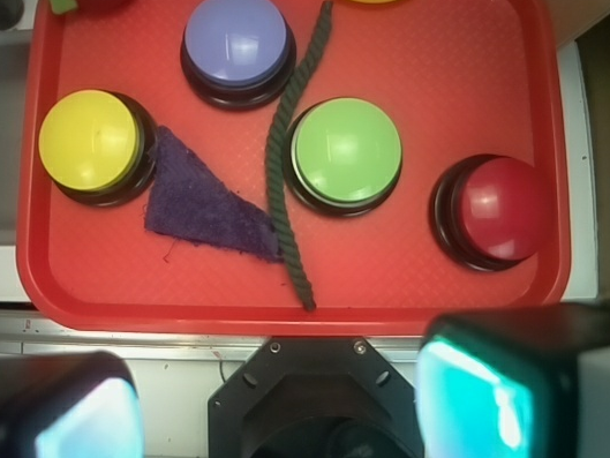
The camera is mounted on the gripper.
The distance between the camera and the pale green dome button located at (344, 151) comes out to 26 cm.
The distance between the camera and point (66, 302) comes out to 26 cm.
The distance between the camera and point (202, 174) comes out to 27 cm.
The distance between the camera and point (581, 263) comes out to 30 cm.
